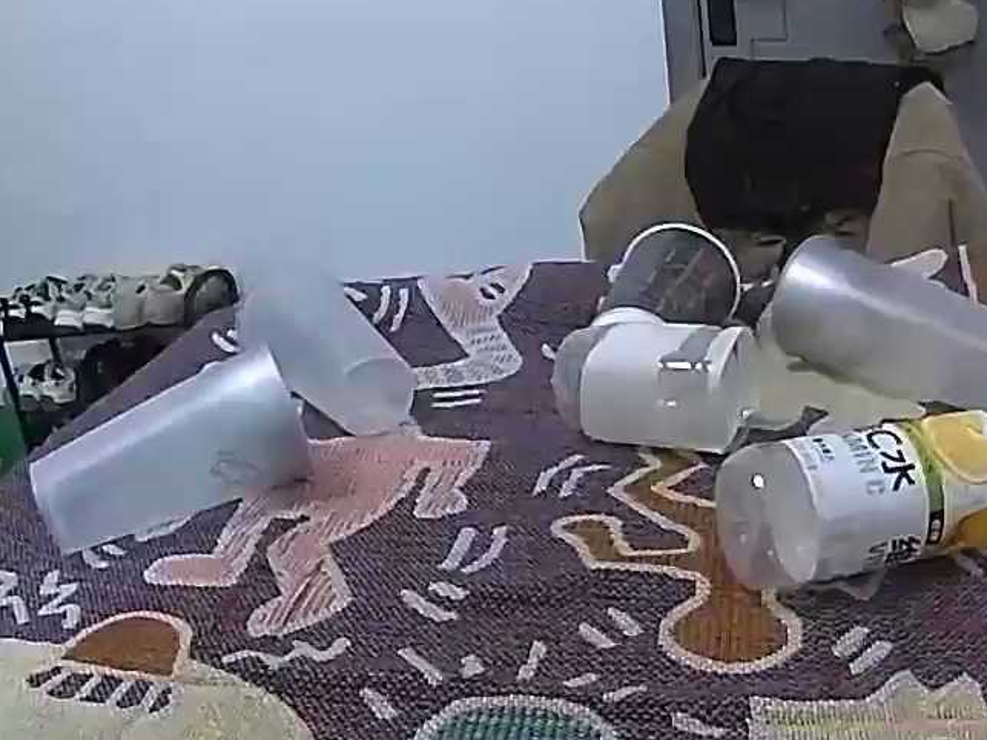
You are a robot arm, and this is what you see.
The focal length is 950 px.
(1) Scanning this image right to left, as in Arabic, would you reach the frosted cup at pixel column 212, row 436 before or after the centre?
Solution: after
(2) Say someone nudges the frosted cup at pixel column 212, row 436 straight toward the middle of the picture. Would it slide left or right?
Solution: right
